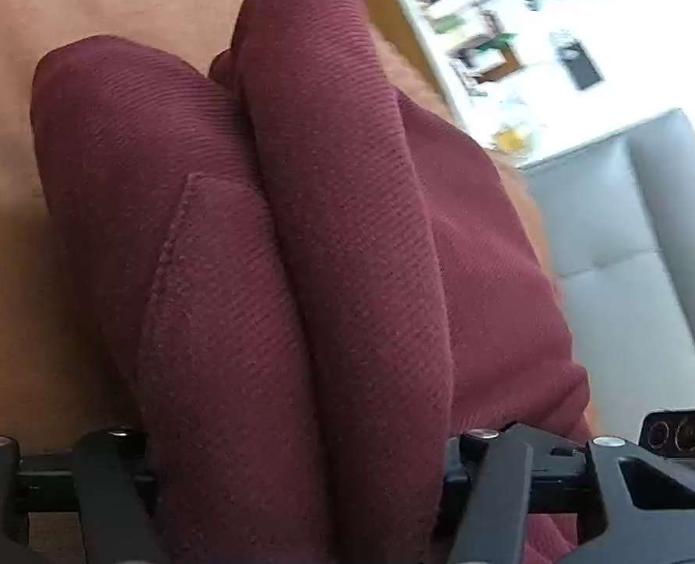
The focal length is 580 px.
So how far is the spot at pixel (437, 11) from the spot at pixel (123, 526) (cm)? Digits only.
149.7
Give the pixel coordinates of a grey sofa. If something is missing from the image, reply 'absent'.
(640, 256)
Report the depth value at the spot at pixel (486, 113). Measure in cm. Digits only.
137.2
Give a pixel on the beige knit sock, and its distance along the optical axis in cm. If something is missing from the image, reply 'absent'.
absent
